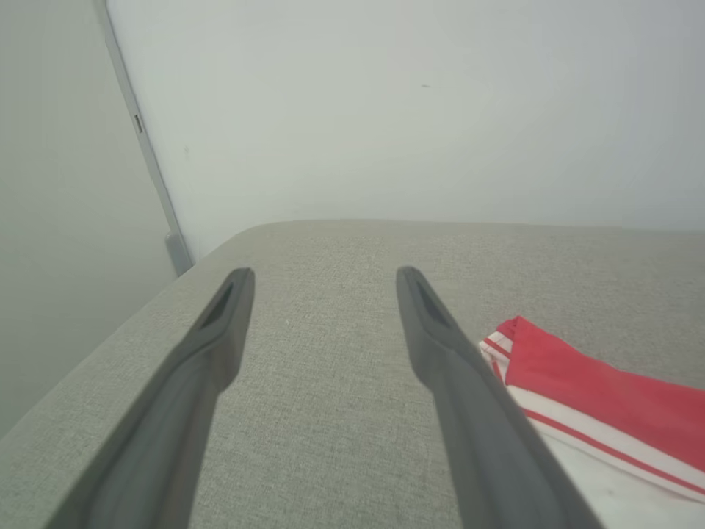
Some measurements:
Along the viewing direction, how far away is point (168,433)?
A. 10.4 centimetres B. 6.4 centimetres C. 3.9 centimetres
B
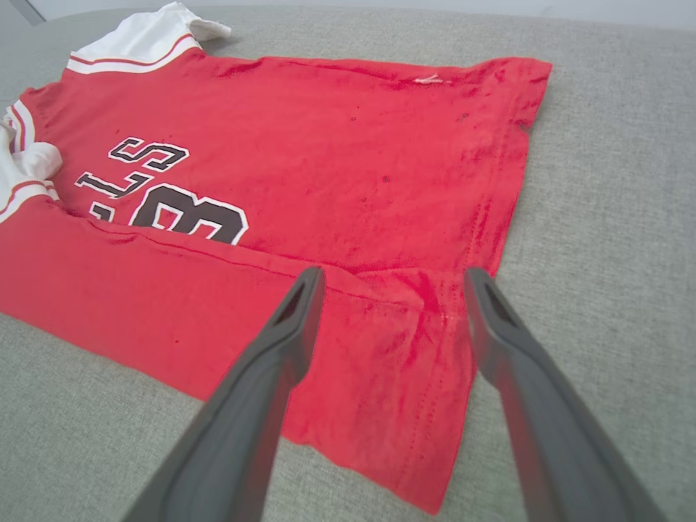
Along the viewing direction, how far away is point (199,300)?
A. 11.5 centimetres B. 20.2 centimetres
B
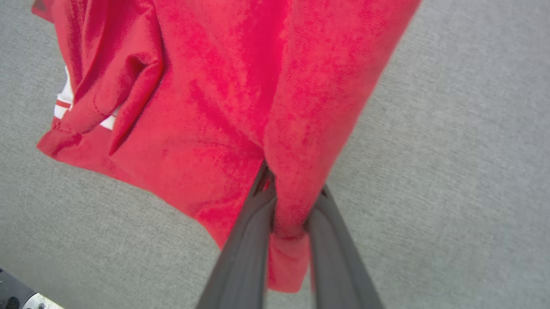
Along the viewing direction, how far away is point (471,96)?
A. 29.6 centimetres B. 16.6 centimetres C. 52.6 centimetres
B
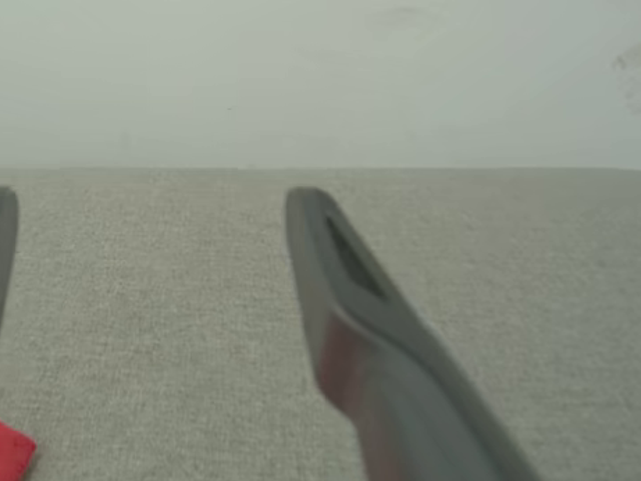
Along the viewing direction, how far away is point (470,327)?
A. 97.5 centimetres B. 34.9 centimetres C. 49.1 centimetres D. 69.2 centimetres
B
